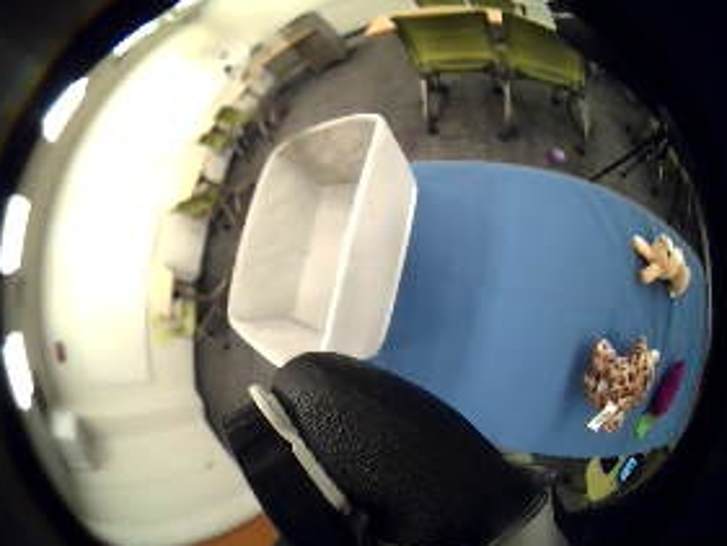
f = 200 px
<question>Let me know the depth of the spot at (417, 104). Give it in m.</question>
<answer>1.154 m</answer>
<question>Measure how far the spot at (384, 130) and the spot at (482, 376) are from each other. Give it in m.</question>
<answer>0.376 m</answer>
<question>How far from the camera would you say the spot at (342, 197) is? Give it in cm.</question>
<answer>37.8 cm</answer>
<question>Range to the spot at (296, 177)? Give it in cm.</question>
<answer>34.6 cm</answer>
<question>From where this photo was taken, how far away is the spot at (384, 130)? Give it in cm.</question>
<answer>21.5 cm</answer>
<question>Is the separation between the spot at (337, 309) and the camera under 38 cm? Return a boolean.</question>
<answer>true</answer>
